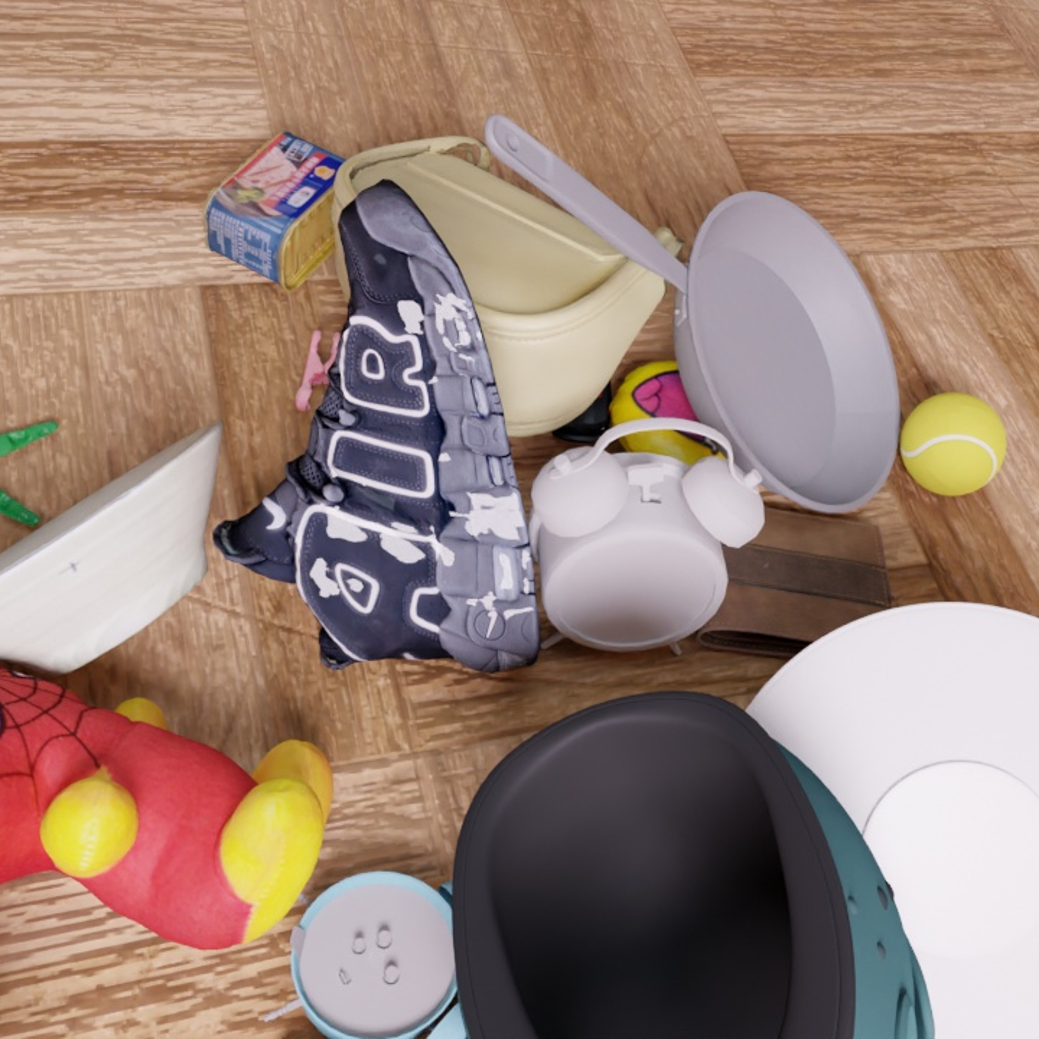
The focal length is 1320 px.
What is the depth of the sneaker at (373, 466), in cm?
65.1
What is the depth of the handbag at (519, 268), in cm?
80.0
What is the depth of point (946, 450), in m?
0.804
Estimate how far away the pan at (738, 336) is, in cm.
75.2
